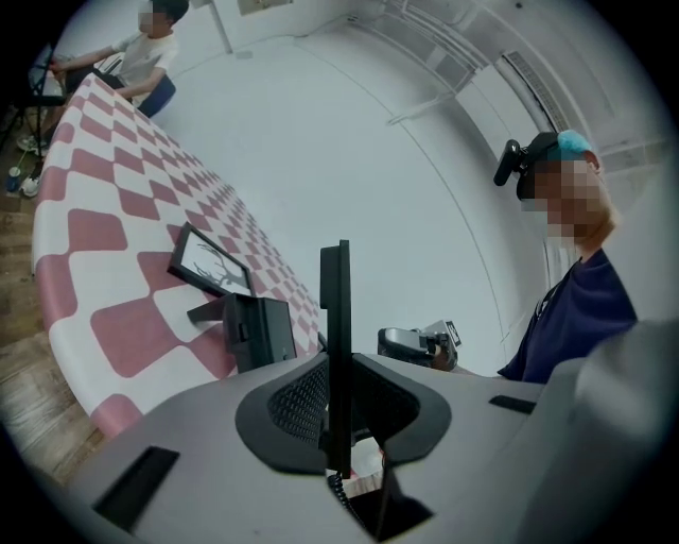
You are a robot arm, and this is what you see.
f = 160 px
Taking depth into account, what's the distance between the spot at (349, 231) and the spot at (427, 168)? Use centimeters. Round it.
82 cm
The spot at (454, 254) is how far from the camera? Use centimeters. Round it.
110 cm
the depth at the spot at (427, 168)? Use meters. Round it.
1.02 m
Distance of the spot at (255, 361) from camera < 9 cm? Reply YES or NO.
NO
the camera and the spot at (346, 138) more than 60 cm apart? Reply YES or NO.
YES
